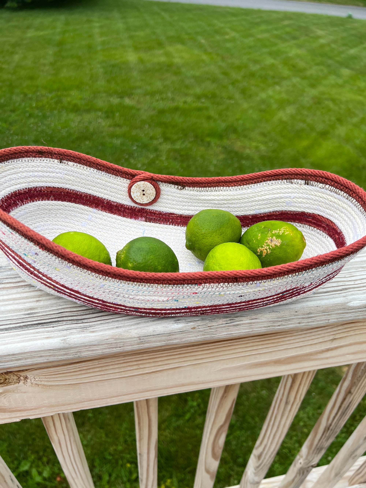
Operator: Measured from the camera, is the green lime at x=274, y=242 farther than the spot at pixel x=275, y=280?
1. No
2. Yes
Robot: 2
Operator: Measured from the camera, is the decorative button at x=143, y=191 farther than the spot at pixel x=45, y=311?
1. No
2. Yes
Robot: 2
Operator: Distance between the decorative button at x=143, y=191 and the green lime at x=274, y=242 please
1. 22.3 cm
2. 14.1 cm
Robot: 2
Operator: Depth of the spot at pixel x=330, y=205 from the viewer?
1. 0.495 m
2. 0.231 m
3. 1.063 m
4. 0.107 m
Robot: 1
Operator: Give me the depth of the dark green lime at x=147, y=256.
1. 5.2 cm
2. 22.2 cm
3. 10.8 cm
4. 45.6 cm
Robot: 4
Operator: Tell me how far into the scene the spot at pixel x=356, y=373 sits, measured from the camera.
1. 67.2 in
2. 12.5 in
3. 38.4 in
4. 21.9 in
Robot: 4
